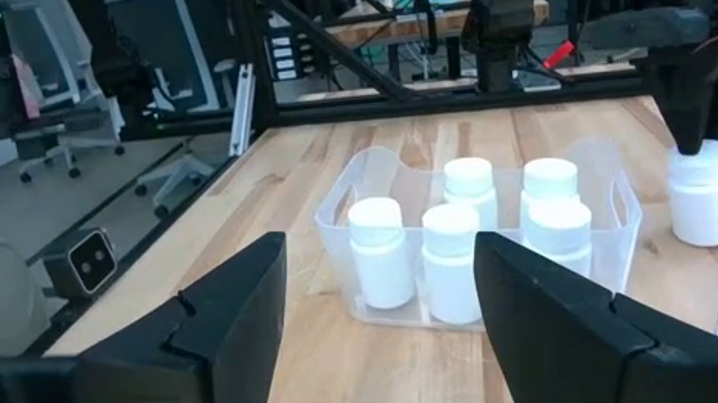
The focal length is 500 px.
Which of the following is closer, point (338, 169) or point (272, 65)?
point (338, 169)

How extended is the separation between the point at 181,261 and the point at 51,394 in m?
0.455

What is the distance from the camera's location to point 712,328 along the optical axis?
0.305 metres

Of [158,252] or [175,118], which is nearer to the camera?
[158,252]

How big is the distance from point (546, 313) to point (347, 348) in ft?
0.894

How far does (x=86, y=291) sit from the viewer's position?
0.409 metres

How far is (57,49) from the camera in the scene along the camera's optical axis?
8.402ft

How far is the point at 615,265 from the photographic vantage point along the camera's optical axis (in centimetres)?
29.5

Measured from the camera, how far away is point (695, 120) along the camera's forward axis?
0.347 meters

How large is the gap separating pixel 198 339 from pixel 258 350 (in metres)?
0.022

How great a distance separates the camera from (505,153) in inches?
22.80

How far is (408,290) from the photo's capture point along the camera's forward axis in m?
0.342

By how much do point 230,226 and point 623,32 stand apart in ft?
1.268

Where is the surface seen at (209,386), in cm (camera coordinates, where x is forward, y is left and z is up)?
(6.3, 1.9, -2.3)

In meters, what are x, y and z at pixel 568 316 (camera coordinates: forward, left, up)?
(0.071, -0.029, -0.016)

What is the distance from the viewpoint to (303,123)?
0.788 meters

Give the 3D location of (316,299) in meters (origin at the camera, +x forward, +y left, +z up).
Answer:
(0.387, 0.033, -0.075)

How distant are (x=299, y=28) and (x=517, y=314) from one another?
71.7 centimetres

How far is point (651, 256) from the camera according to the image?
1.227 ft

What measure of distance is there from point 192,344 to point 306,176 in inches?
21.47

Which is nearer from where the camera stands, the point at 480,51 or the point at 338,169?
the point at 338,169

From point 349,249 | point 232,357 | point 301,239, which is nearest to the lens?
point 232,357

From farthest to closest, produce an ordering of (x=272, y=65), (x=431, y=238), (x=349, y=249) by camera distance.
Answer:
(x=272, y=65) → (x=349, y=249) → (x=431, y=238)
